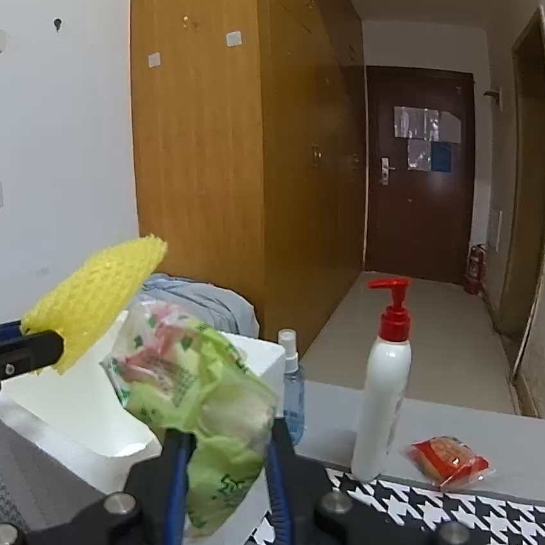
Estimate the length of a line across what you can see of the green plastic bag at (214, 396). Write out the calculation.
Actual size ≈ 3.5 cm
Edge pixels: (151, 429), (256, 375)
Apparent size = √((256 - 151)² + (429 - 375)²) = 118 px
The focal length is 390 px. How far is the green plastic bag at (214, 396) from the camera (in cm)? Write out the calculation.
Depth = focal length · actual size / apparent size = 390 · 3.5 / 118 = 11.6 cm
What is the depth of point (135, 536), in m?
0.069
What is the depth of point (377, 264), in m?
3.638
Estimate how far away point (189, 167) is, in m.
1.444
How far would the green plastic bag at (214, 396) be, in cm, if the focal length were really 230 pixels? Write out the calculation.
Depth = focal length · actual size / apparent size = 230 · 3.5 / 118 = 6.8 cm
